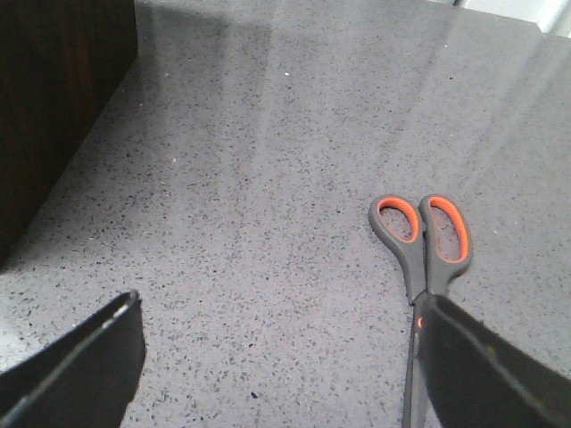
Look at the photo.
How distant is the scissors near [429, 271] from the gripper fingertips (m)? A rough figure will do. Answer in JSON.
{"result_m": 0.22}

